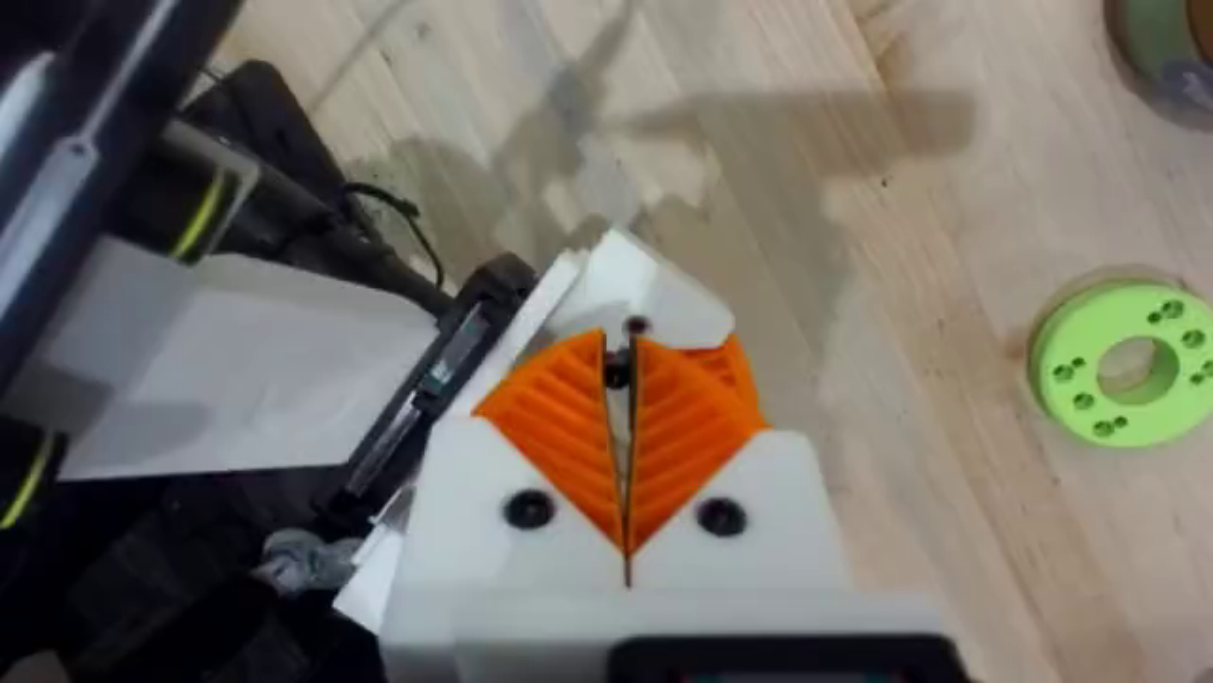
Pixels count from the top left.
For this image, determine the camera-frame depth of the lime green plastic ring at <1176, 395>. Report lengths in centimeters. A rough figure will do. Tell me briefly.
It's roughly 36 centimeters from the lens.
